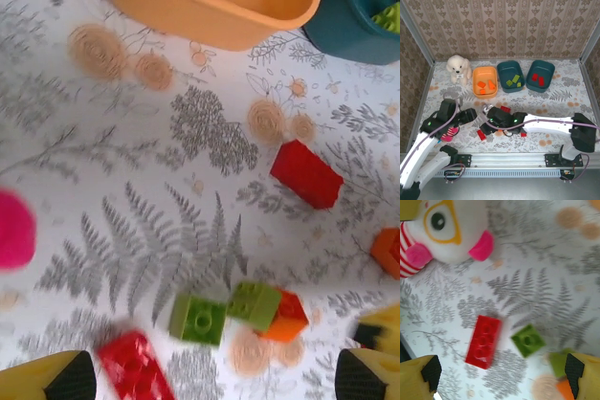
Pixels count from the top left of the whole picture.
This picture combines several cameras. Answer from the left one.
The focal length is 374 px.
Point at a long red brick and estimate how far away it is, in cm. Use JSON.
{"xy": [137, 386], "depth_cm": 23.4}
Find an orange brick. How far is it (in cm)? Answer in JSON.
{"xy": [396, 253], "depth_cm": 36.6}
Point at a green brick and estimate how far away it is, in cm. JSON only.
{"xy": [198, 318], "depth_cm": 25.9}
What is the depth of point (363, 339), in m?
0.188
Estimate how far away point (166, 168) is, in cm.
27.6
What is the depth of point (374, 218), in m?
0.387
